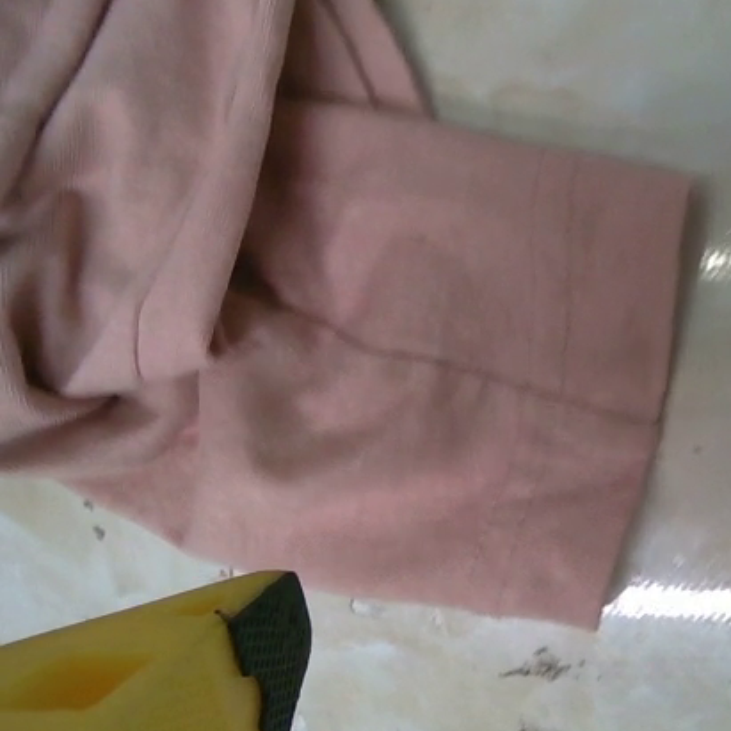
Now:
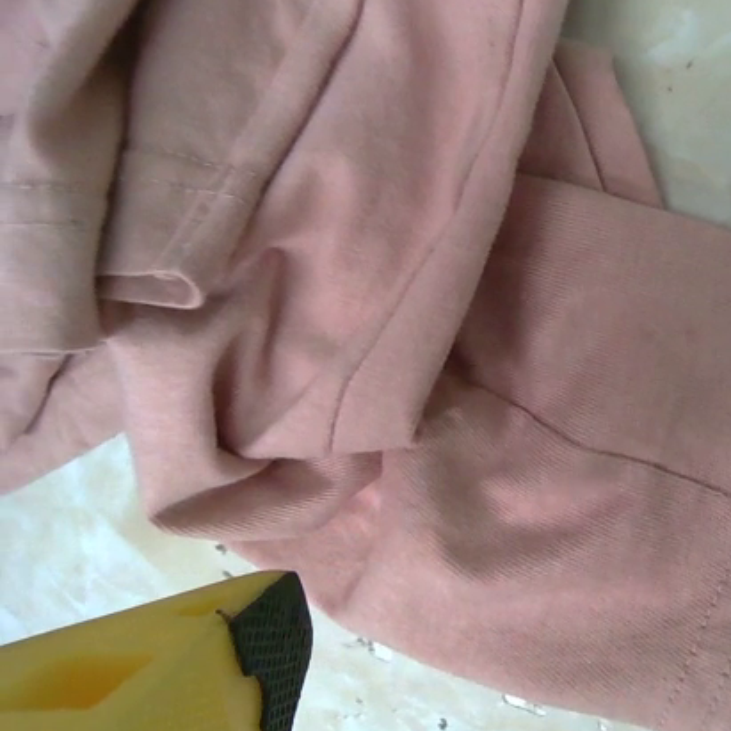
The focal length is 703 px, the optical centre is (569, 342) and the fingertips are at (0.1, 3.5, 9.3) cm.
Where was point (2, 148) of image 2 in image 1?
out of view
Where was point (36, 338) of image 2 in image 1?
out of view
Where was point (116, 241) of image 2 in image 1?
out of view
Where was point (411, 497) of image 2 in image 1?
[221, 415]
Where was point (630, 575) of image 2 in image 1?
[426, 467]
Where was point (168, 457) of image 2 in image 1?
out of view
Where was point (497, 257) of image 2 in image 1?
[280, 179]
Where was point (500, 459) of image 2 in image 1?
[310, 375]
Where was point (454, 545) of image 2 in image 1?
[264, 456]
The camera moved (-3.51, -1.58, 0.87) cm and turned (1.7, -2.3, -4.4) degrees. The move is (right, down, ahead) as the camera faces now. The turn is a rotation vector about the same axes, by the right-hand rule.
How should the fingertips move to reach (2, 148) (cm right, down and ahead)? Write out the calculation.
In image 1: out of view, so can't triangulate
Depth ≈ 10.8 cm
Right of the camera = (x - centre x) × depth / focal length = (2 - 569) × 10.8 / 703 = -8.7 cm
Down from the camera = (y - centre y) × depth / focal length = (148 - 342) × 10.8 / 703 = -3.0 cm
From the fingertips = (right, down, depth) - fingertips = (-8.7, -3.0, 10.8) - (0.1, 3.5, 9.3) = (-8.8, -6.5, 1.5) cm
If I closed now, would that point be between the fingertips? no
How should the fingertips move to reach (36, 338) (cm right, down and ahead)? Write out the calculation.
In image 1: out of view, so can't triangulate
Depth ≈ 10.9 cm
Right of the camera = (x - centre x) × depth / focal length = (36 - 569) × 10.9 / 703 = -8.3 cm
Down from the camera = (y - centre y) × depth / focal length = (338 - 342) × 10.9 / 703 = -0.1 cm
From the fingertips = (right, down, depth) - fingertips = (-8.3, -0.1, 10.9) - (0.1, 3.5, 9.3) = (-8.4, -3.6, 1.6) cm
If I closed now, would that point be between the fingertips? no
